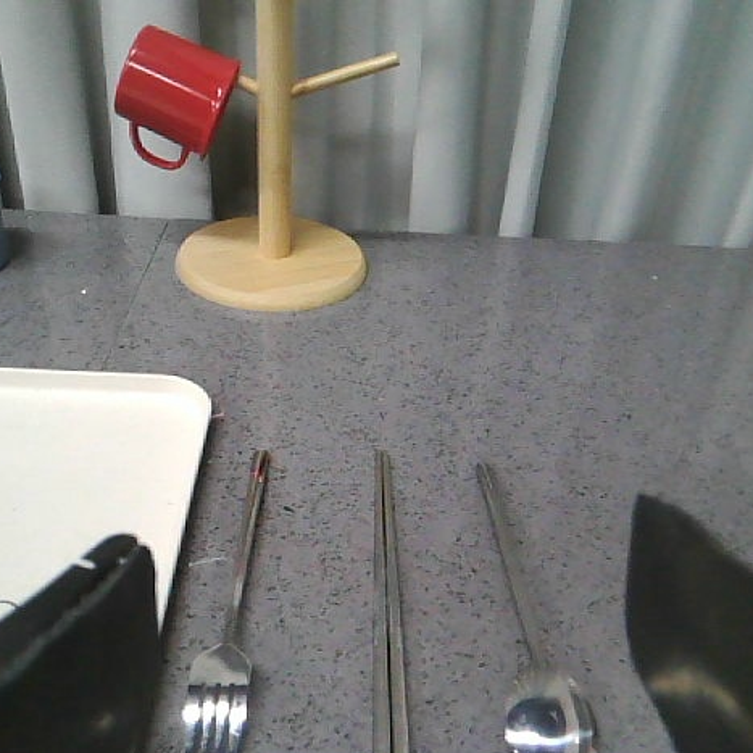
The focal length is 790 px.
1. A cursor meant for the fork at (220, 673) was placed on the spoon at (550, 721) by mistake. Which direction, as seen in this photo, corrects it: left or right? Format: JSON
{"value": "left"}
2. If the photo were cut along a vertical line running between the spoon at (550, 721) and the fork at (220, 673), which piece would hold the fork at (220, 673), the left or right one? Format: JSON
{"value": "left"}
